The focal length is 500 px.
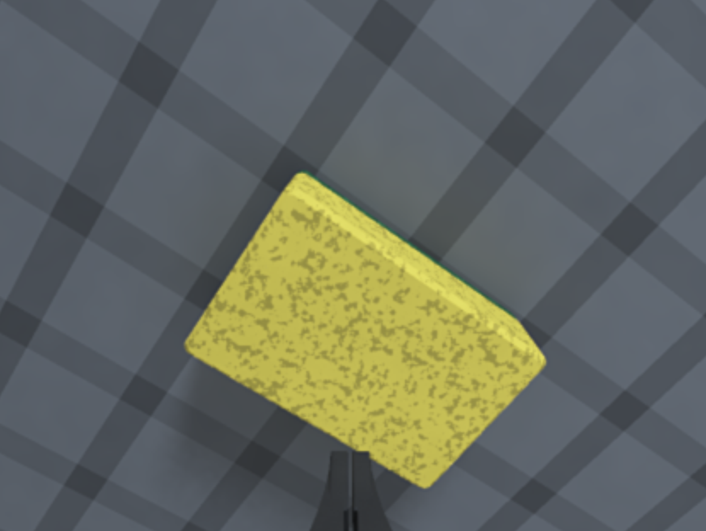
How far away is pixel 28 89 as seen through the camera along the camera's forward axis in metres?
0.181

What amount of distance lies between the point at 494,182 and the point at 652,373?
0.112m

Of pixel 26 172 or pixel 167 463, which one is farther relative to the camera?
pixel 167 463

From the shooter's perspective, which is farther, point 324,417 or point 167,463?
point 167,463

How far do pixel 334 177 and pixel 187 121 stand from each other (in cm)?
5.6

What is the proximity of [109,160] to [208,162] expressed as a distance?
3.7 cm

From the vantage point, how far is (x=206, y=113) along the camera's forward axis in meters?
0.183

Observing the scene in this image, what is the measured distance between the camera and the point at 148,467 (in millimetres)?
233

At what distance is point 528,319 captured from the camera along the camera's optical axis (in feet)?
0.682

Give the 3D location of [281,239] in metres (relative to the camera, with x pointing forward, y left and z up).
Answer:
(0.157, 0.022, 0.008)

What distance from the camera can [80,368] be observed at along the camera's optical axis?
8.52 inches

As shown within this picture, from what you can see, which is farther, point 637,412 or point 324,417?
point 637,412

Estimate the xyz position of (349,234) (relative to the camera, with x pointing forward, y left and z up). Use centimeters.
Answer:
(15.7, 0.1, 1.0)

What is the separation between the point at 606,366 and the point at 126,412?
21.2 cm

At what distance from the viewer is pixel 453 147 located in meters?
0.186

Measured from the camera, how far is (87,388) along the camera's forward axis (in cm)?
22.0

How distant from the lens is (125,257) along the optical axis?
0.200 metres
